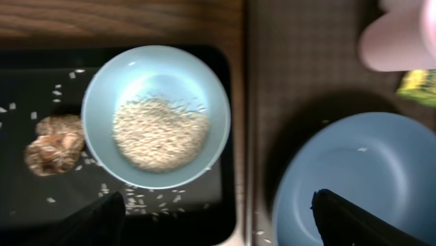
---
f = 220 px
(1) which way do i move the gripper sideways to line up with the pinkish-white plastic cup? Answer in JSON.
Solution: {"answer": "right"}
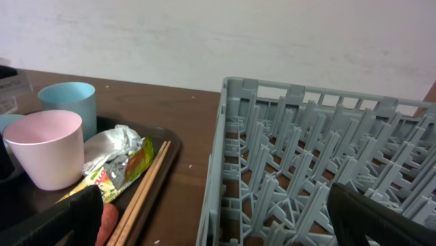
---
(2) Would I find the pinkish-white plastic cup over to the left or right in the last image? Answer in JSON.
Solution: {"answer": "left"}
